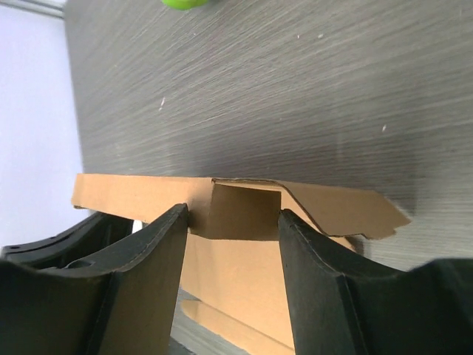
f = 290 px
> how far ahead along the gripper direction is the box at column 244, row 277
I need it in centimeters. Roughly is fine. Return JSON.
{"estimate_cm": 4}
